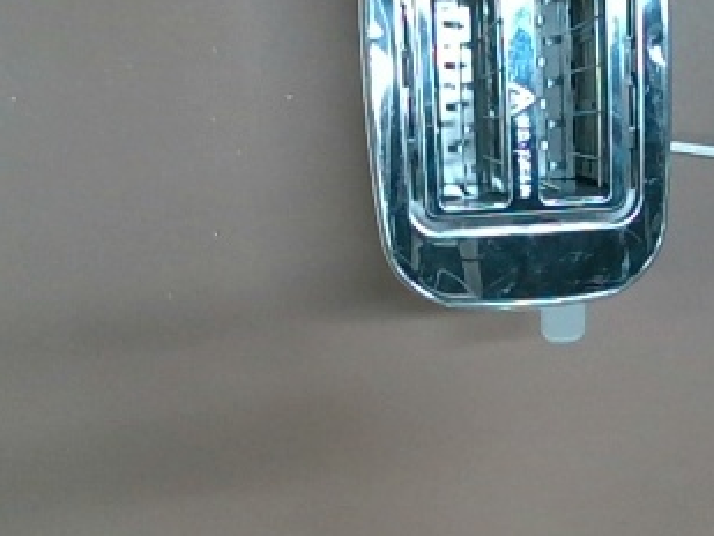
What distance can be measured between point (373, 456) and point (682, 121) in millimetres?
332

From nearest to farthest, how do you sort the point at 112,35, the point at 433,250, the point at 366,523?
the point at 433,250
the point at 112,35
the point at 366,523

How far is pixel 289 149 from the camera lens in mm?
636

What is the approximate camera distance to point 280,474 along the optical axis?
675 mm

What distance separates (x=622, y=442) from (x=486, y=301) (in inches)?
10.19

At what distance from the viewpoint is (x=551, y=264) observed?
0.456 m

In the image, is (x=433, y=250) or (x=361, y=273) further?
(x=361, y=273)

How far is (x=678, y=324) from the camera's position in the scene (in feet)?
2.102

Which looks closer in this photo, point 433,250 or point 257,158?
point 433,250

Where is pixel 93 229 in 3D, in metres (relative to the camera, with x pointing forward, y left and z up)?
(0.652, 0.185, 0.027)

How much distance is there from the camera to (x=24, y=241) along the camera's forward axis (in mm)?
656

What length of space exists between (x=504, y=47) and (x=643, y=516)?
1.312 ft

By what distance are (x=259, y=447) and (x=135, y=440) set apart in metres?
0.092

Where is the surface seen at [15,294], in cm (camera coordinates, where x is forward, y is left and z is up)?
(66.3, 24.2, -1.9)

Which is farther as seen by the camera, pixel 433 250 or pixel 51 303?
pixel 51 303

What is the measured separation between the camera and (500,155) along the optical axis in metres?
0.473

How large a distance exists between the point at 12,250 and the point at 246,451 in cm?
22.0

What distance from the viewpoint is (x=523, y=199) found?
0.458 metres

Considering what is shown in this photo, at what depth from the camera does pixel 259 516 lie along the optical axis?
0.681m

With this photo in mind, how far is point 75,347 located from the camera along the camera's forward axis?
0.667 meters

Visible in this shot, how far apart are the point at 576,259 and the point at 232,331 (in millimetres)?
292

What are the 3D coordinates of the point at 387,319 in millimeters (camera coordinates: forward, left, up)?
(652, -23, -38)

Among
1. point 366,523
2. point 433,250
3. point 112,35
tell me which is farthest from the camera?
point 366,523
